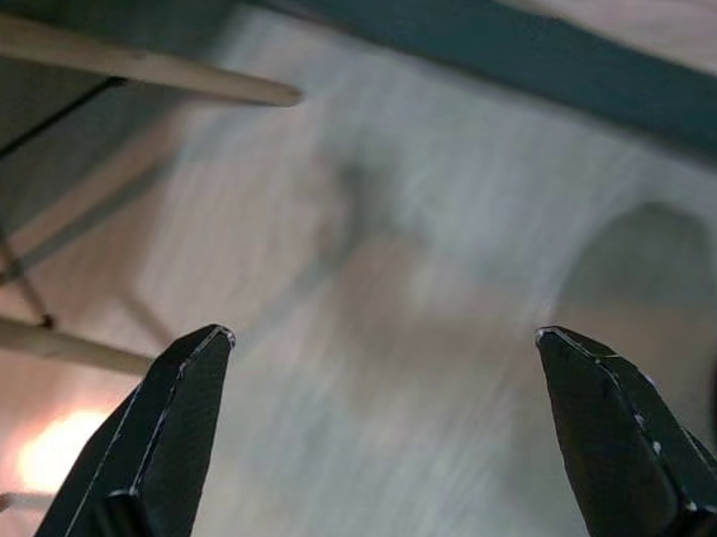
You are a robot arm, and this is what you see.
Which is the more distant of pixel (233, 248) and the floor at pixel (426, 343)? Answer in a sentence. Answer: I think pixel (233, 248).
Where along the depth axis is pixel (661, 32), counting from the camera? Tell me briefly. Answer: Close to 264 millimetres.
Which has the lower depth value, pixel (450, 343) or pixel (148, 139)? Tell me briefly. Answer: pixel (450, 343)
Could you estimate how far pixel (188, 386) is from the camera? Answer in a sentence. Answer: I'd estimate 84 millimetres.
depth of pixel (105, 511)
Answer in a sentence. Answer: It's roughly 65 millimetres from the lens.
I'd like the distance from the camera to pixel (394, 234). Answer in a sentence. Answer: The camera is 562 millimetres from pixel (394, 234).
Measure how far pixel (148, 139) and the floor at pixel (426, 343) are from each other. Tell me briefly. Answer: Around 461 millimetres.
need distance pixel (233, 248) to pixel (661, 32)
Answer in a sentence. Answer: I get 484 millimetres.
